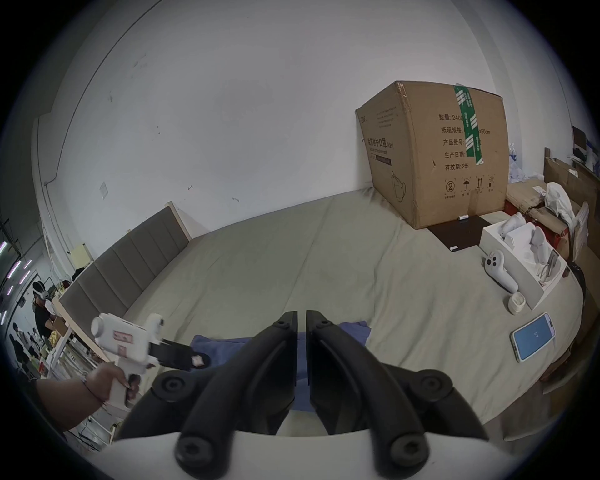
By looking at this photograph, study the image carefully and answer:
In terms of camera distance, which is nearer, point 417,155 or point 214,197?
point 417,155

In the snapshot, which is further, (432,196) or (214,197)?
(214,197)

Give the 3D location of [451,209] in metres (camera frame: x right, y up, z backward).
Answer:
(0.551, 0.112, -0.486)

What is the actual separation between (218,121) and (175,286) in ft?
3.38

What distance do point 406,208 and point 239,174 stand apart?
1.01 metres

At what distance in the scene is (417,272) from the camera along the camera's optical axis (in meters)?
0.40

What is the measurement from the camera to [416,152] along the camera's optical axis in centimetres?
42.2

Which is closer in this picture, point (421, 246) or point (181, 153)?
point (421, 246)

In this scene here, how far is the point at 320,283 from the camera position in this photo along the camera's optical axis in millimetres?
482

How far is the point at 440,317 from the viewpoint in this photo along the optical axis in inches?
10.63

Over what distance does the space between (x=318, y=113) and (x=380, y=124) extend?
45.1 cm

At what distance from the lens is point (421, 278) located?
374 mm

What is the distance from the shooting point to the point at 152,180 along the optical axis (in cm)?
113.9

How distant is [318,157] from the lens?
1016 millimetres

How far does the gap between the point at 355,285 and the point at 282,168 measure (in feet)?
2.91

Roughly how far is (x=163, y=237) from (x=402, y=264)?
57.67 inches

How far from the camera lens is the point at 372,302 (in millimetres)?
375

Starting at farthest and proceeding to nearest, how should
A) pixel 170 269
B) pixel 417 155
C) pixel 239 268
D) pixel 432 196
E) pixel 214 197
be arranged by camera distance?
pixel 214 197
pixel 170 269
pixel 239 268
pixel 432 196
pixel 417 155

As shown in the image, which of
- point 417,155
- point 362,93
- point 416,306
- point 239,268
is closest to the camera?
point 416,306

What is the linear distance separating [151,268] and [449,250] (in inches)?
60.96

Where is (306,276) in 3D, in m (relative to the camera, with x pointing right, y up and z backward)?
(0.019, -0.109, -0.528)

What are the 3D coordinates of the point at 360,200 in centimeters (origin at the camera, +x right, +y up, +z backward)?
(32.4, 21.6, -90.6)

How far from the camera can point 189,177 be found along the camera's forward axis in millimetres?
1125
